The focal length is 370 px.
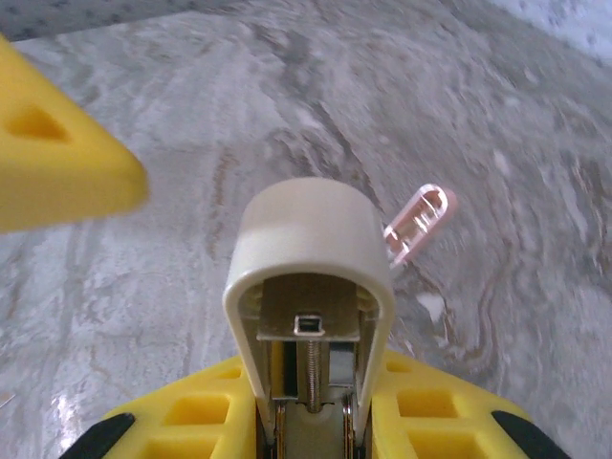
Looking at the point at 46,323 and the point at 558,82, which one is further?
the point at 558,82

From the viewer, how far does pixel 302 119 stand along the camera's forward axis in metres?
0.389

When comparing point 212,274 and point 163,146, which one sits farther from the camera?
point 163,146

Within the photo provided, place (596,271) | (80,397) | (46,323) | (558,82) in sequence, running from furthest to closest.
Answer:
(558,82)
(596,271)
(46,323)
(80,397)

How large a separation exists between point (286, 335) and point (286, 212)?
16 millimetres

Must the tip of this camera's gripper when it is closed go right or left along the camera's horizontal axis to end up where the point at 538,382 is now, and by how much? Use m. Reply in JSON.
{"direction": "right", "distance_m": 0.145}

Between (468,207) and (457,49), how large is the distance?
0.932 ft

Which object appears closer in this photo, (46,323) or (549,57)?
(46,323)

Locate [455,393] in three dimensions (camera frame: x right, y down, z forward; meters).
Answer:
(0.028, 0.031, 0.070)

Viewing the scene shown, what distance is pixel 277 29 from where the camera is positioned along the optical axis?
0.507 metres

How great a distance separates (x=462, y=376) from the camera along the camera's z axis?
234 millimetres

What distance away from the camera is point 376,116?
39.5 centimetres

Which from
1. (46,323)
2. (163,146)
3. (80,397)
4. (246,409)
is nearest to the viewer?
(246,409)

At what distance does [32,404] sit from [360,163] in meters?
0.299

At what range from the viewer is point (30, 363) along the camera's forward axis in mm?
230

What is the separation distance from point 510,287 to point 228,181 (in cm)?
24.3

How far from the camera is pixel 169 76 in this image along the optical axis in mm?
429

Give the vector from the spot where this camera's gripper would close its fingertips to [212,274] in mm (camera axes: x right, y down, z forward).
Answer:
(-70, -2, 180)

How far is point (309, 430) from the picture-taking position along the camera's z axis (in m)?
0.068

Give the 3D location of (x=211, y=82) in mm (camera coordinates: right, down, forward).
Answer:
(-109, -168, 424)

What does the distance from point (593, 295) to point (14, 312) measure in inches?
16.14

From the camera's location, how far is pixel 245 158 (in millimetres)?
349

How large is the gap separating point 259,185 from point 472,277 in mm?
189

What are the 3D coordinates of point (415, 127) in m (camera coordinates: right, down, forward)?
(0.112, -0.106, 0.386)

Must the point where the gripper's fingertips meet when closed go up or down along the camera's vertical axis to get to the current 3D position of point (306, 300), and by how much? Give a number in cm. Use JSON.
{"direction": "up", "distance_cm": 2.6}

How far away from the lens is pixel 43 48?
1.500ft

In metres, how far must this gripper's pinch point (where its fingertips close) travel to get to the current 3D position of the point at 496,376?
0.194
